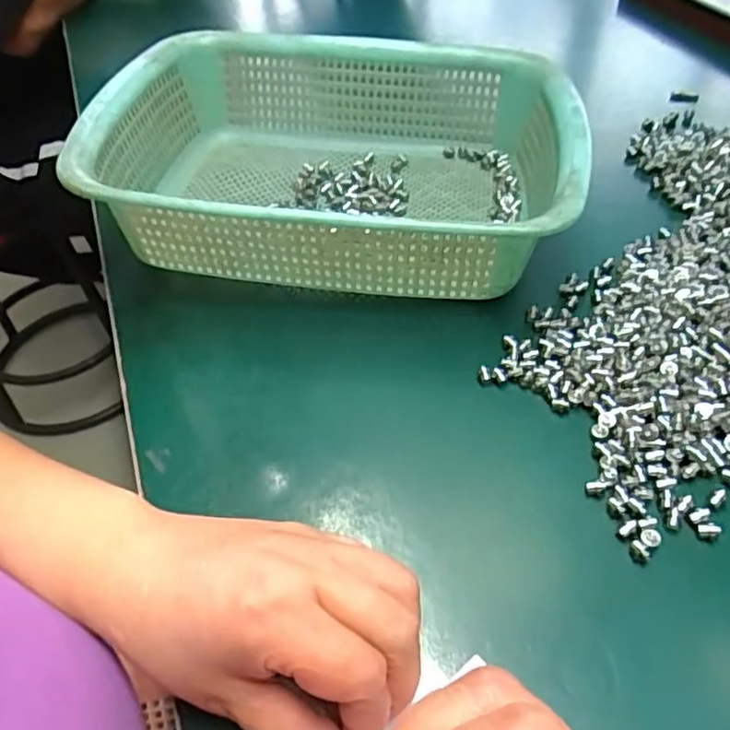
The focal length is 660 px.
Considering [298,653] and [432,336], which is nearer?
[298,653]

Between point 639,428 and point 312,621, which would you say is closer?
point 312,621

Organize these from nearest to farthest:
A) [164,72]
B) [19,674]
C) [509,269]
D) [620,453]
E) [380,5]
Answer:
[19,674] → [620,453] → [509,269] → [164,72] → [380,5]

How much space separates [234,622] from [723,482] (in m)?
0.232

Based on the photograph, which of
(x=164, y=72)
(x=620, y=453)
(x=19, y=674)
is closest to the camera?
(x=19, y=674)

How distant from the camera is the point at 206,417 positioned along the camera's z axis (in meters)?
0.351

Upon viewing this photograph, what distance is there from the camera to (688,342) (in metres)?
0.355

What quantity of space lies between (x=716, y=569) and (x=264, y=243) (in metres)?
0.276

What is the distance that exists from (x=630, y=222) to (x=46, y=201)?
2.718 ft

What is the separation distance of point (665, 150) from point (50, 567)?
488 millimetres

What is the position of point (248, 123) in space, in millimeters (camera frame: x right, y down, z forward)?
(-92, -192, 525)

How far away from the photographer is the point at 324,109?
1.705 ft

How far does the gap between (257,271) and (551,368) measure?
0.180 metres

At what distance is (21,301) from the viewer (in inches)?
58.20

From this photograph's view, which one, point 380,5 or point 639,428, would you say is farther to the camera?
point 380,5

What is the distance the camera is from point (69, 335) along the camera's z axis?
153.1cm

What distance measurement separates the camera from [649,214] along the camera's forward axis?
1.499 feet

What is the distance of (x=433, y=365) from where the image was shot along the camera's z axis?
37.2 centimetres

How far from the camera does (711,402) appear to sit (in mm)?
329

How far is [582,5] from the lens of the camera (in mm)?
1023

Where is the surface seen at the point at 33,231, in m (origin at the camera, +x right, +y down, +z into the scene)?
(-0.508, -0.204, 1.014)

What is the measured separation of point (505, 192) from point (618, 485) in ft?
0.767

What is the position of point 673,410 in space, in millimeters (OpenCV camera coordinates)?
(153, 23, 329)
